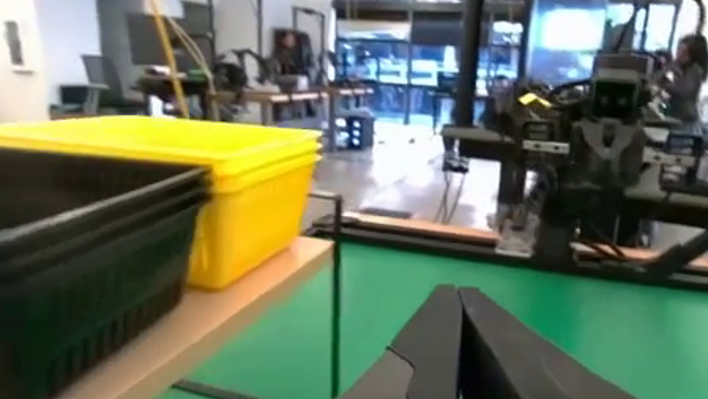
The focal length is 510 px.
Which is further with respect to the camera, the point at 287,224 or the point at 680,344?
the point at 680,344

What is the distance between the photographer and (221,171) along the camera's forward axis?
24.9 cm

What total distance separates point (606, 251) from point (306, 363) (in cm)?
52.4

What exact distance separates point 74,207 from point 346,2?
16.435 feet

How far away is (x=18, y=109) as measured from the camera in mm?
5212

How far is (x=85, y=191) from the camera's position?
256mm

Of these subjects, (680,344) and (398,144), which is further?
(398,144)

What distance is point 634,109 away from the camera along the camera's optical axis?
513mm

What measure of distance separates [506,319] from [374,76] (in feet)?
16.38

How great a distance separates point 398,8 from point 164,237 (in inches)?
194.89

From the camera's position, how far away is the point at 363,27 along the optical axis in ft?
16.06

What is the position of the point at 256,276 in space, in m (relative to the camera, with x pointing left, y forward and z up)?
(0.053, 0.288, -0.043)

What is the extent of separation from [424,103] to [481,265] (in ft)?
13.92

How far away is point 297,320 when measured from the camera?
560 mm

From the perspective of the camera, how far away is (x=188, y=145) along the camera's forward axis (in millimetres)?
344

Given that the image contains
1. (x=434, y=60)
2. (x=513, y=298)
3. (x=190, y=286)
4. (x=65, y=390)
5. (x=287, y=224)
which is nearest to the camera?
(x=65, y=390)

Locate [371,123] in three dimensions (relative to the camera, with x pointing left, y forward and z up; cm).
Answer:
(-17.6, 491.8, 71.5)

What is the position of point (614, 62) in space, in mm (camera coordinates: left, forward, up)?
(-295, 559, 156)

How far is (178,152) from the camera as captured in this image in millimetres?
249

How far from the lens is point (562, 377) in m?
0.06

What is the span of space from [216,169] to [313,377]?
0.27m

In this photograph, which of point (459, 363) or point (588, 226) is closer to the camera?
point (459, 363)

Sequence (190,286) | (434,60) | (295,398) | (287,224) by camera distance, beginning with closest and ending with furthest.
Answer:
1. (190,286)
2. (287,224)
3. (295,398)
4. (434,60)
